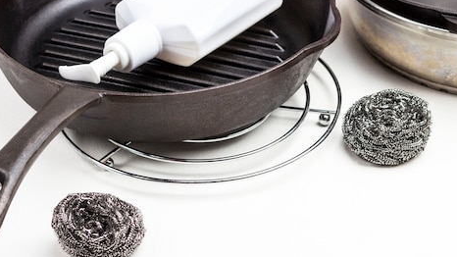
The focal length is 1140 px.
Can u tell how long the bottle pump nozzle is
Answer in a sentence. The maximum extent of the bottle pump nozzle is roughly 3.0 inches.
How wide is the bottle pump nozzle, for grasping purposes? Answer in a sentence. A gripper closing on the bottle pump nozzle needs an opening of about 1.1 inches.
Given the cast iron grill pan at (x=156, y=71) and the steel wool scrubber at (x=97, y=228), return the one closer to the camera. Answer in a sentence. For the cast iron grill pan at (x=156, y=71) versus the steel wool scrubber at (x=97, y=228), closer to the camera is the steel wool scrubber.
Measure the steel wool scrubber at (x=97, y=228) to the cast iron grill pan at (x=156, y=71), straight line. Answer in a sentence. A string stretched from the steel wool scrubber at (x=97, y=228) to the cast iron grill pan at (x=156, y=71) would measure 6.5 inches.
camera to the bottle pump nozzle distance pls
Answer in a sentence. Measured from the camera, the bottle pump nozzle is 31.7 inches away.
